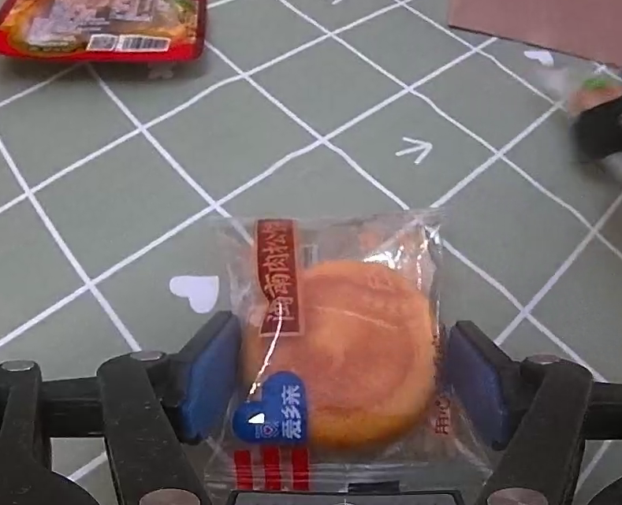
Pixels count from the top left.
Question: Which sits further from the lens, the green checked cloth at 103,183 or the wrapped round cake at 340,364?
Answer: green checked cloth

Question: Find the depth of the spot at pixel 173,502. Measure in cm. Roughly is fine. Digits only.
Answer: 7

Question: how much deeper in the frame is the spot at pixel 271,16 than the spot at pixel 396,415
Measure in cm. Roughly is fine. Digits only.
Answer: 13

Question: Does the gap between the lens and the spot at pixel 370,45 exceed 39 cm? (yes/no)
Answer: No

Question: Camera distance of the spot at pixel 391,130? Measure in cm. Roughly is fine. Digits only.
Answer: 22

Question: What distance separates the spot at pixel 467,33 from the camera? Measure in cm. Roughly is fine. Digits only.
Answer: 26

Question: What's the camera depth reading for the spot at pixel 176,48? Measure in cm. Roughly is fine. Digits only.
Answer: 22

